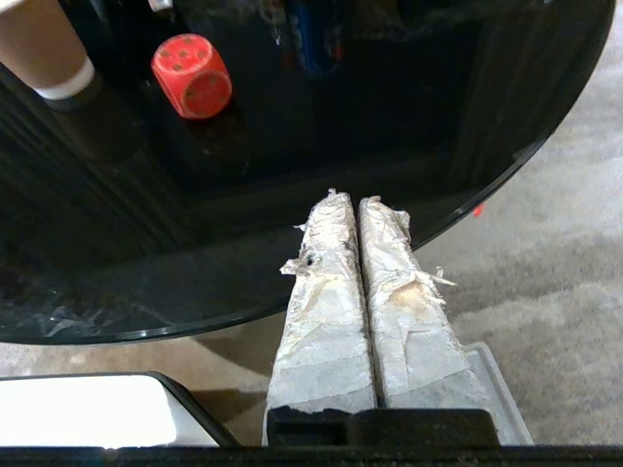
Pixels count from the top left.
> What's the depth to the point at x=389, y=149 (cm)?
33.0 centimetres.
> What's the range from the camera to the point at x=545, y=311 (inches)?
26.1 inches.
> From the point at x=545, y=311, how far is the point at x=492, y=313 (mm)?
84 millimetres.
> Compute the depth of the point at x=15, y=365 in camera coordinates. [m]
0.734 metres.
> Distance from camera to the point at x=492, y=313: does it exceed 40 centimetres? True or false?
True.
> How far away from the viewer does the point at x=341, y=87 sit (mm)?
365 millimetres.
